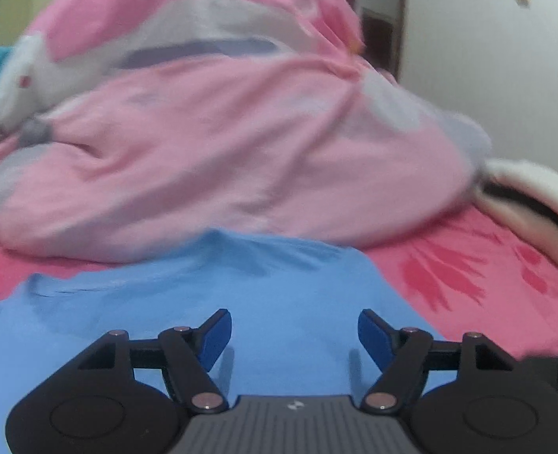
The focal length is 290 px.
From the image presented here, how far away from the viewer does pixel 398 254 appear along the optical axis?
0.933ft

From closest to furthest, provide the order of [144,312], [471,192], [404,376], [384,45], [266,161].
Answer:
1. [404,376]
2. [144,312]
3. [266,161]
4. [471,192]
5. [384,45]

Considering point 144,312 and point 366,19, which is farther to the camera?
point 366,19

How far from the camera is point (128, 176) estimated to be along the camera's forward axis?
0.259 meters

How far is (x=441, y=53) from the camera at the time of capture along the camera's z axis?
132.7cm

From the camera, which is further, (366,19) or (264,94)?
(366,19)

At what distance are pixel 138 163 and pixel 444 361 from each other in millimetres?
300

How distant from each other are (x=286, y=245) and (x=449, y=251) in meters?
0.192

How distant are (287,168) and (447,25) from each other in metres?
1.751

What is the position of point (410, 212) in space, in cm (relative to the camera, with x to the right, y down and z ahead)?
(14.2, -1.7, 29.6)

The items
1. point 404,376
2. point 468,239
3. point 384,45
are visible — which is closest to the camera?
point 404,376

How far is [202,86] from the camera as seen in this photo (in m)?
0.311

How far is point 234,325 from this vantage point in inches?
7.52

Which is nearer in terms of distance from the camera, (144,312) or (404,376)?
(404,376)

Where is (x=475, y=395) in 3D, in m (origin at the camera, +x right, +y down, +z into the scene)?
(0.047, 0.040, 0.051)

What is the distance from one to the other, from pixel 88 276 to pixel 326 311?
0.208 metres

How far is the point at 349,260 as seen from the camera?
252 mm

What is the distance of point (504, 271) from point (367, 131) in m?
0.230

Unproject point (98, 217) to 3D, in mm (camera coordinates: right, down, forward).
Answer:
(-164, -11, 231)

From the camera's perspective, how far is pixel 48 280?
209 mm

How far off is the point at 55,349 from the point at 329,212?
0.265 metres

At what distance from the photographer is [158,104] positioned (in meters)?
0.310

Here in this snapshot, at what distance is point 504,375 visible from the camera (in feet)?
0.177
